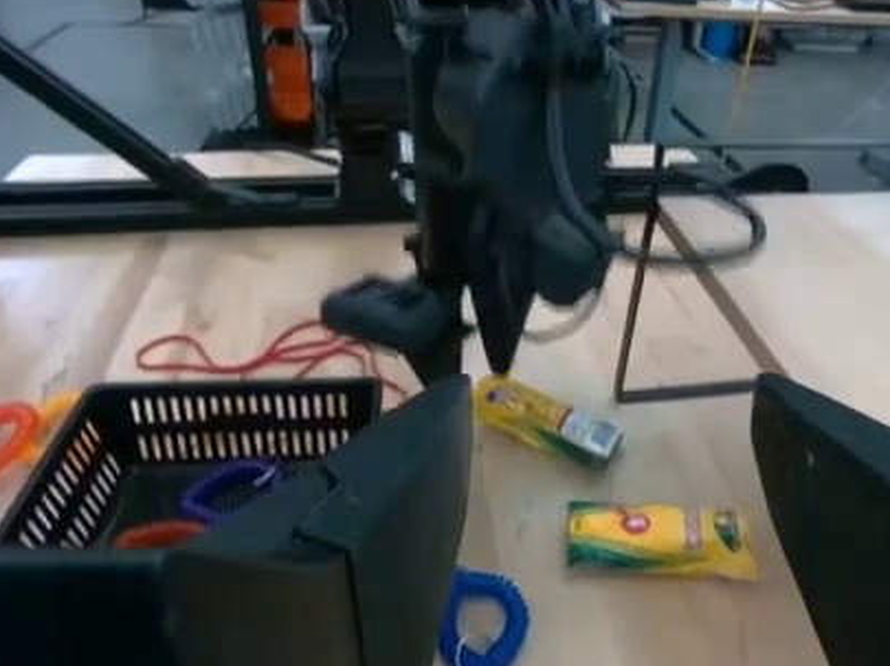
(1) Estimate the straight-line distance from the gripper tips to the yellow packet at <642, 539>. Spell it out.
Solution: two hundred seventy-one millimetres
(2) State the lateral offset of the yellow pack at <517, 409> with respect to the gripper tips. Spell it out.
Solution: twenty-six millimetres to the left
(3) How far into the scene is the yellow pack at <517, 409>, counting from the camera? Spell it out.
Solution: four hundred twenty-seven millimetres
